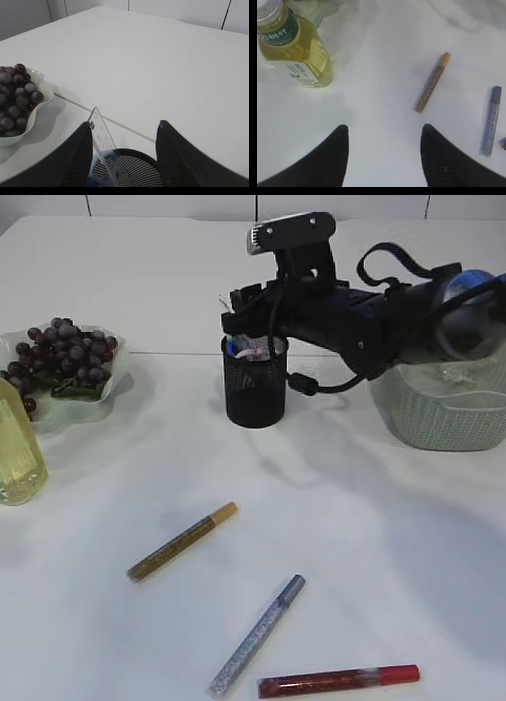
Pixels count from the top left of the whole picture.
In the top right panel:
Estimate the sideways and vertical offset of the yellow bottle at [296, 52] from the gripper's line of sight.
A) right 10 cm and up 3 cm
B) left 10 cm and down 3 cm
C) right 10 cm and down 3 cm
D) left 10 cm and up 3 cm
Answer: D) left 10 cm and up 3 cm
In the direction the gripper is pointing, how far off is the yellow bottle at [296, 52]?
A) 5 cm
B) 18 cm
C) 8 cm
D) 12 cm
Answer: D) 12 cm
